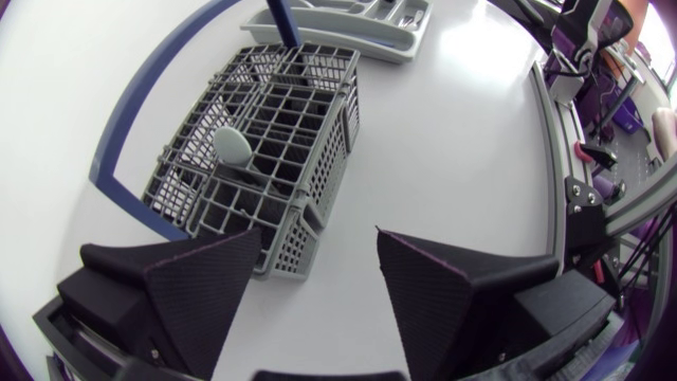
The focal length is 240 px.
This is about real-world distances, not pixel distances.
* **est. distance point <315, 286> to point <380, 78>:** 313 mm
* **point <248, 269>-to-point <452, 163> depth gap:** 185 mm
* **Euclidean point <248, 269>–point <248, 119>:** 133 mm
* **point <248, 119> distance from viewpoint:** 187 mm
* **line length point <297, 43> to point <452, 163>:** 231 mm
